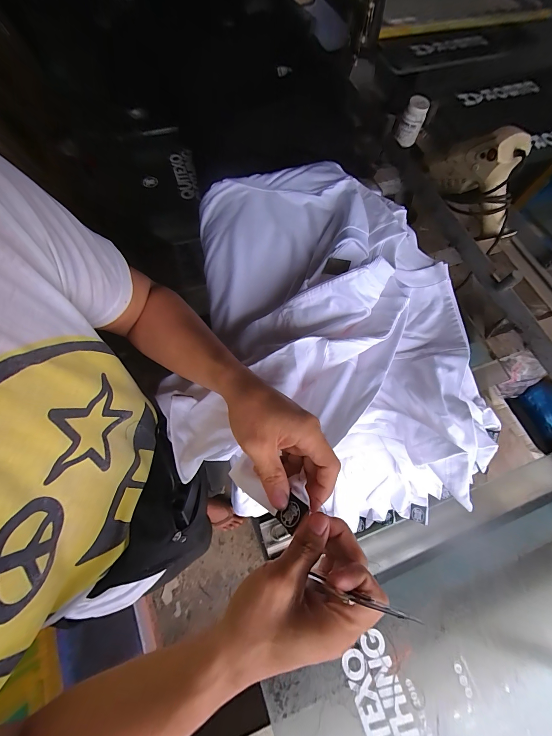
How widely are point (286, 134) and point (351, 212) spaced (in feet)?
3.076

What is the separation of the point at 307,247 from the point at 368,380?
0.949ft

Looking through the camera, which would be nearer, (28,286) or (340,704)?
(28,286)

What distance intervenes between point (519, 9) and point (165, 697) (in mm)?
2480

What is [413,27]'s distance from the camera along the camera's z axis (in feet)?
4.276

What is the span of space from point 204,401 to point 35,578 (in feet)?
0.731

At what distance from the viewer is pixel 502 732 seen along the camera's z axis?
0.396 m

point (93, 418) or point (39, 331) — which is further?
point (93, 418)

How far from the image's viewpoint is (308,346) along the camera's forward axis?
38.9 cm

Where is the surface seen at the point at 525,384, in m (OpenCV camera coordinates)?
(1.127, 0.072, 1.354)

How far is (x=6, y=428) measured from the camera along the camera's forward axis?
215 millimetres

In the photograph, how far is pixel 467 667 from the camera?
1.370 ft

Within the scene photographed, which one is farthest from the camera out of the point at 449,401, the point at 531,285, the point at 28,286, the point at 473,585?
the point at 531,285

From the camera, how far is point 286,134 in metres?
1.180

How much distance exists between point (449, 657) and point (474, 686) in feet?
0.135

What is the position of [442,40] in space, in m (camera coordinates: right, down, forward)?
(0.760, -1.494, 1.362)

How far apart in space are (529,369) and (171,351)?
5.096 feet

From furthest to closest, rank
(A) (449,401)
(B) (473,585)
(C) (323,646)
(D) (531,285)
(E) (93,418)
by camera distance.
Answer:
(D) (531,285) > (B) (473,585) > (A) (449,401) > (E) (93,418) > (C) (323,646)

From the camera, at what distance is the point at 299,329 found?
0.445 metres

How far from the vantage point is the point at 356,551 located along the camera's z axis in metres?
0.233

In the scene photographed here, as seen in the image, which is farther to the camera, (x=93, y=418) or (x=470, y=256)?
(x=470, y=256)

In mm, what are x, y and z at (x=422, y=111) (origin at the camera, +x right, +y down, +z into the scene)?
(423, -743, 865)

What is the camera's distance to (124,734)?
217mm
